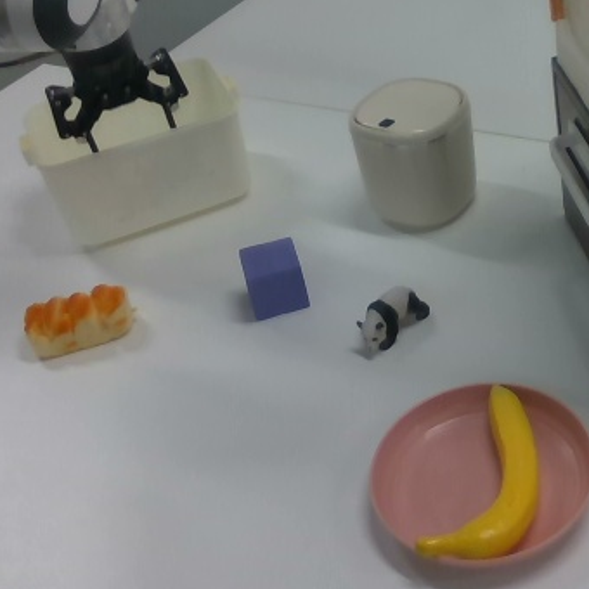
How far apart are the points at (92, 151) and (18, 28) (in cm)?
28.9
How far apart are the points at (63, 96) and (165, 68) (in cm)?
11.6
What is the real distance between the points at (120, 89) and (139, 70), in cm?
3.2
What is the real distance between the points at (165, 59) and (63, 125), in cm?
13.8
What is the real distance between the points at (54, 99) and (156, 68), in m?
0.12
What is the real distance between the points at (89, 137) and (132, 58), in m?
0.12
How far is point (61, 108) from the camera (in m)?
1.18
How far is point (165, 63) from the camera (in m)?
1.21
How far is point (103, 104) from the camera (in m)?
1.20
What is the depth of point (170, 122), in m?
1.27
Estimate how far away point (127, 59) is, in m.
1.16
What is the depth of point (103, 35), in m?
1.11
